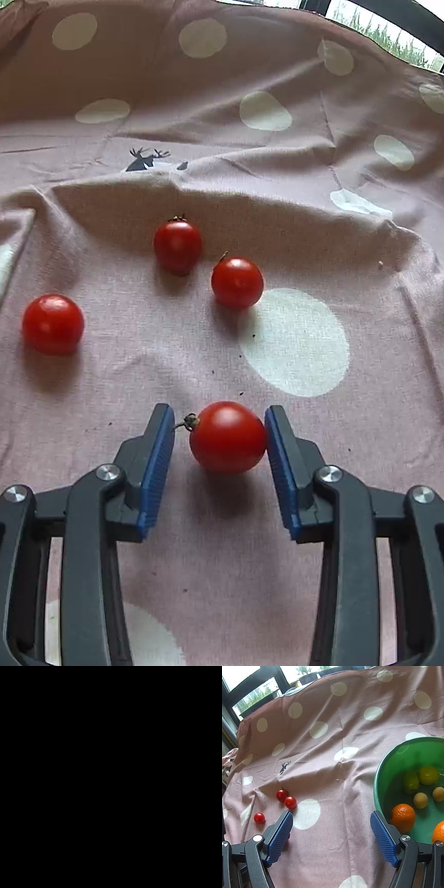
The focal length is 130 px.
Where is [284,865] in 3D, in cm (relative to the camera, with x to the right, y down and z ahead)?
(-8.8, 16.2, 18.3)

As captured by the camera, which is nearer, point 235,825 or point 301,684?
point 235,825

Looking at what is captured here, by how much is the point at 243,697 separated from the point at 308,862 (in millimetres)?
1412

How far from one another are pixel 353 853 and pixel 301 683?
4.335ft

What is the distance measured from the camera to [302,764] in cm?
34.0

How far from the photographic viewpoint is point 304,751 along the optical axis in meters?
0.41

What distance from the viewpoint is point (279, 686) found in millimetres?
852

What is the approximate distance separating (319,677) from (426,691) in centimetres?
101.7

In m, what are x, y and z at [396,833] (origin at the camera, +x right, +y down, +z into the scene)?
(0.046, 0.041, 0.078)

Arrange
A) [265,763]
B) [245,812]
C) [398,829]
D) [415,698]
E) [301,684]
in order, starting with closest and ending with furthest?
[398,829]
[245,812]
[415,698]
[265,763]
[301,684]

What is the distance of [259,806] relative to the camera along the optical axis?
29.3cm

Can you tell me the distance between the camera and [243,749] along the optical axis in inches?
20.99

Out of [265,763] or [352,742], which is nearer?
[352,742]

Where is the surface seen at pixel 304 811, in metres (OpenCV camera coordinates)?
(-0.060, 0.072, 0.257)

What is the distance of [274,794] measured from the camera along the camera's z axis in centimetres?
30.9

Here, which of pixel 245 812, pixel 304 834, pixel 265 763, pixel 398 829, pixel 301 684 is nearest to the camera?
pixel 398 829

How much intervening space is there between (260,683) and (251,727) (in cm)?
70.0

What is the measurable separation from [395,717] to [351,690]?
201 millimetres

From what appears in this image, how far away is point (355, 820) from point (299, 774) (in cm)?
16.9

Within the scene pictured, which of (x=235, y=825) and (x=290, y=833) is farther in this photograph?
(x=235, y=825)

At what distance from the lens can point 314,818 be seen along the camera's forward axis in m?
0.24

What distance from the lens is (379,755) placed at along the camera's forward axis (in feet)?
0.94

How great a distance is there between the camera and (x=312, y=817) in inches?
9.49
